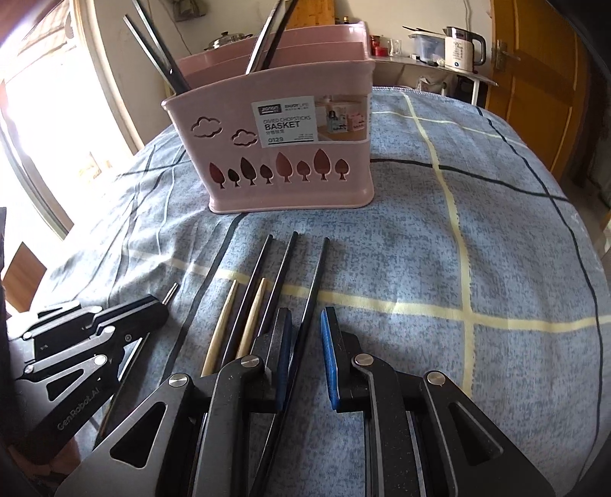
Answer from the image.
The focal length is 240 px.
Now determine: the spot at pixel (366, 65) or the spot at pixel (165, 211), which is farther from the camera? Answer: spot at pixel (165, 211)
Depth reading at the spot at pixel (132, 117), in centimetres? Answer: 89.1
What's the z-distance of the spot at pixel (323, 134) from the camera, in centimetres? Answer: 13.7
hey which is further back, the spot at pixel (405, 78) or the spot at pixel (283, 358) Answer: spot at pixel (405, 78)
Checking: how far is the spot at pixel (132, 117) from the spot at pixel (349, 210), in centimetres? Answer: 145.2
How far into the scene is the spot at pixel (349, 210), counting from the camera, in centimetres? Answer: 17.1
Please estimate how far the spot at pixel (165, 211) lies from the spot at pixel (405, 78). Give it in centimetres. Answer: 154.9
